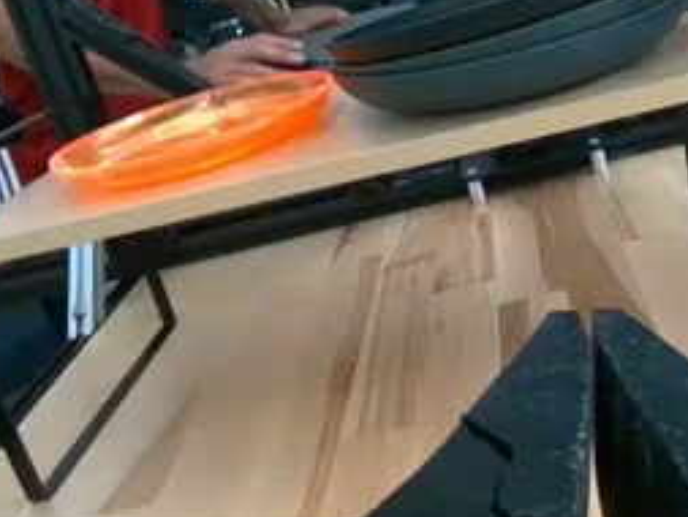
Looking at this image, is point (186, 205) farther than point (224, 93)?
No

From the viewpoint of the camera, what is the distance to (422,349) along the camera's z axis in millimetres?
532

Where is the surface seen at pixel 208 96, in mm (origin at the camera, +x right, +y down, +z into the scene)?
(-83, -103, 579)

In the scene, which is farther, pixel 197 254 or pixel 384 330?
pixel 197 254

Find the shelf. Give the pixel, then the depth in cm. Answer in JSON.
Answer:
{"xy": [409, 134], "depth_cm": 40.8}

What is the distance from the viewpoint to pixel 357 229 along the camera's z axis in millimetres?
762

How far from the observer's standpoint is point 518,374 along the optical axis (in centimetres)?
8.4

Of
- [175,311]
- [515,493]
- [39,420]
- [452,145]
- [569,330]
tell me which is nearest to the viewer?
[515,493]

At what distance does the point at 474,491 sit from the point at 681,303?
1.487 ft

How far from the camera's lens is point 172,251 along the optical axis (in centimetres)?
82.3

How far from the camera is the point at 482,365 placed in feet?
1.61

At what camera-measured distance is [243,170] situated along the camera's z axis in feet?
1.44

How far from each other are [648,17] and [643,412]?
34.6 centimetres

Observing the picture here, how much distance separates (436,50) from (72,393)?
14.92 inches

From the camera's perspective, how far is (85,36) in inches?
29.48

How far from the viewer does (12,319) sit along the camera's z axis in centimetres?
81.1

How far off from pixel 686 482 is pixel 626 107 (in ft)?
1.11

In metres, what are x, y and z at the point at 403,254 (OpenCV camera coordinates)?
(0.048, -0.004, 0.678)
